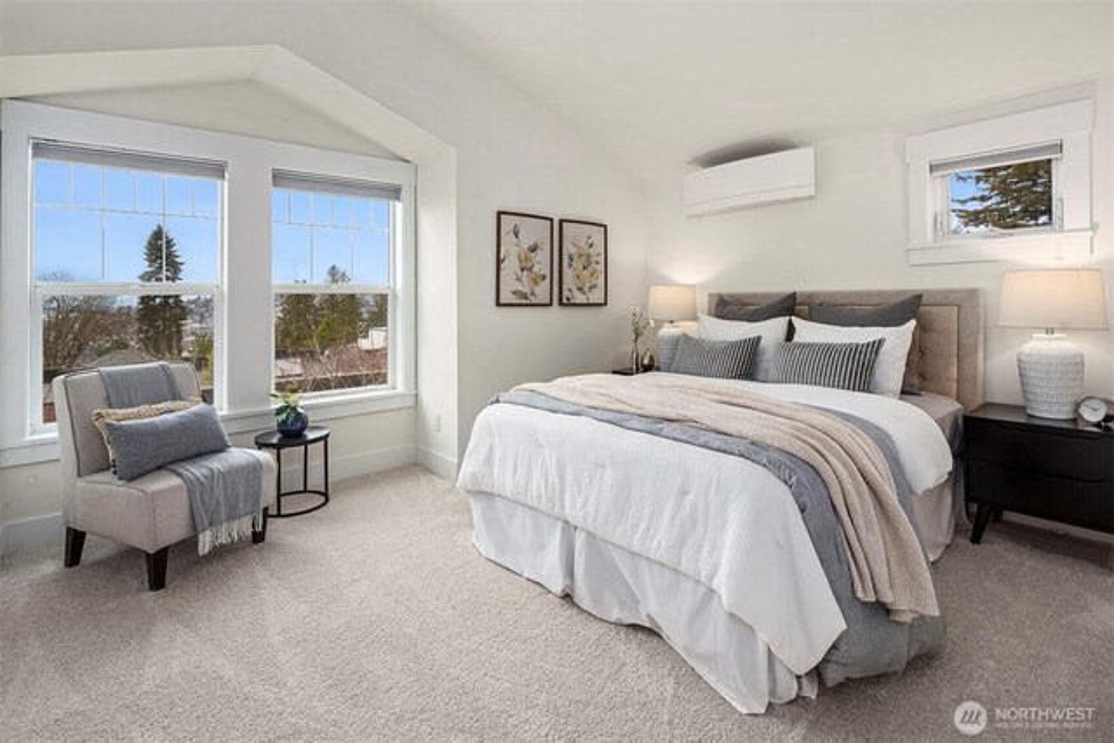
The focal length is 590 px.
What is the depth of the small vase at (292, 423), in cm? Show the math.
Opposite edges: (275, 423), (309, 423)
Actual size ≈ 18.8 cm
Size in pixels = 309 - 275 = 34 px
Distance from the camera = focal length · actual size / size in pixels = 590 · 18.8 / 34 = 326.2 cm
